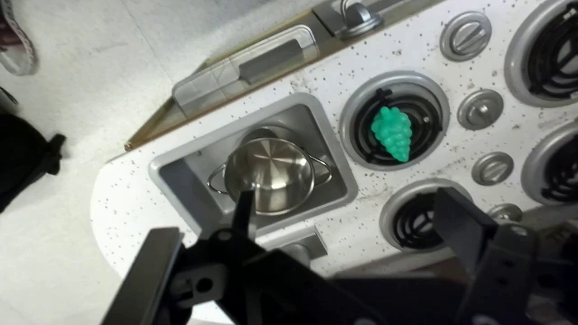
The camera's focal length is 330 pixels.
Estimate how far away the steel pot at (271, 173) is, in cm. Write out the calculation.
Physical size ≈ 12.9 cm
Edges: (229, 155), (309, 195)
Size in pixels = √((309 - 229)² + (195 - 155)²) = 89 px
Distance from the camera = focal length · physical size / size in pixels = 330 · 12.9 / 89 = 47.8 cm
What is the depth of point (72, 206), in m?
1.201
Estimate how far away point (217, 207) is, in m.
0.556
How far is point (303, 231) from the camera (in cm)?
50.9
